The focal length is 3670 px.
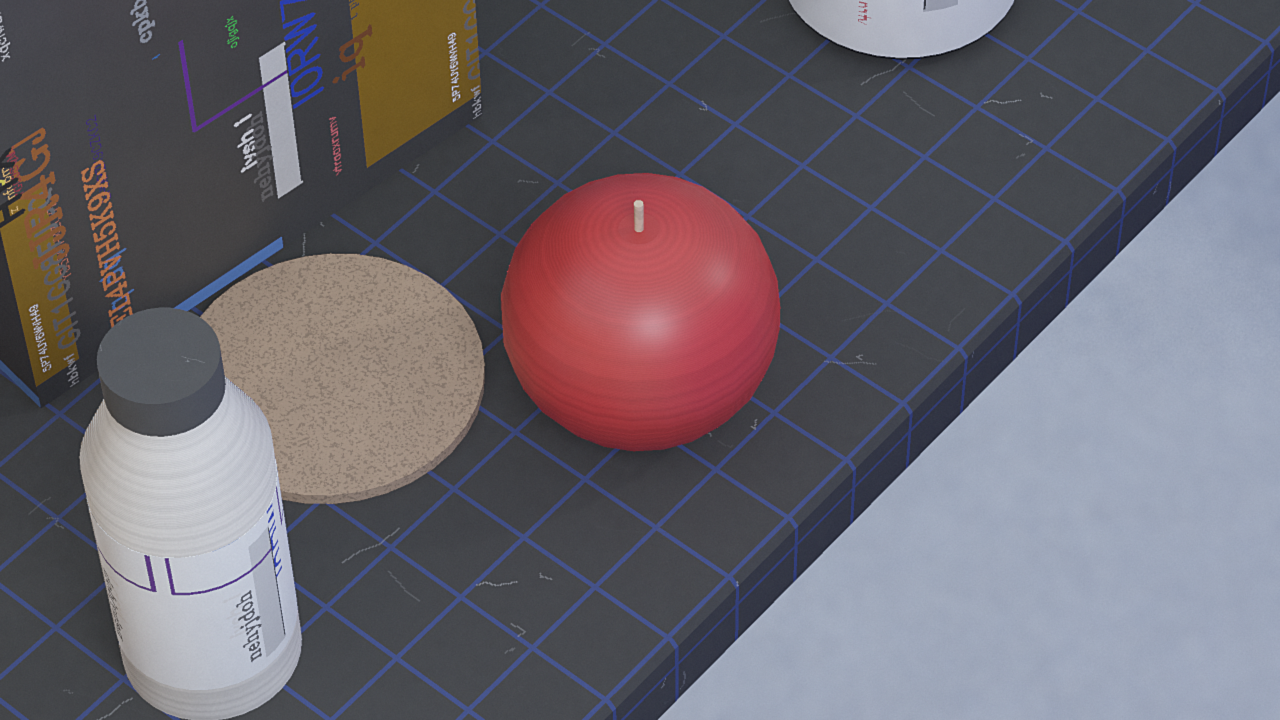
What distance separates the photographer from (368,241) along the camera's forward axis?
3.537ft

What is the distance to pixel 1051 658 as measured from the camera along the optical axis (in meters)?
2.045

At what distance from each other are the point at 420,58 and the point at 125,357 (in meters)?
0.206

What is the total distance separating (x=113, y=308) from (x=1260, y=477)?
1201 millimetres

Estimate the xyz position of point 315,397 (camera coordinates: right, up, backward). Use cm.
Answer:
(-9.2, -1.1, -103.7)

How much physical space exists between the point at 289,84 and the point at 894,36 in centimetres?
19.3

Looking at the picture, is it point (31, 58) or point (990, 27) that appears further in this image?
point (990, 27)

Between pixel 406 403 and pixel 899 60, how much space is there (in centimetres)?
19.8

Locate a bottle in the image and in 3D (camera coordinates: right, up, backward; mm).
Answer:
(189,522), at (-111, -40, -907)

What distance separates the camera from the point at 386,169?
1.089 meters

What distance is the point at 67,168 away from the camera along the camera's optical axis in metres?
0.983

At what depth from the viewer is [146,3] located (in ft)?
3.165

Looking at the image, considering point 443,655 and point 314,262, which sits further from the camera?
point 314,262

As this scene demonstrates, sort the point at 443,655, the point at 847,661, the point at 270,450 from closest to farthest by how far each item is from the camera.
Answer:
the point at 270,450 → the point at 443,655 → the point at 847,661

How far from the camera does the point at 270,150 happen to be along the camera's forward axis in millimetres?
1043

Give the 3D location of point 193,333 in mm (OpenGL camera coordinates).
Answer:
(-109, 6, -896)

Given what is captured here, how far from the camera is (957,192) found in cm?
108.7

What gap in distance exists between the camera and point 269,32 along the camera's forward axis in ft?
3.312
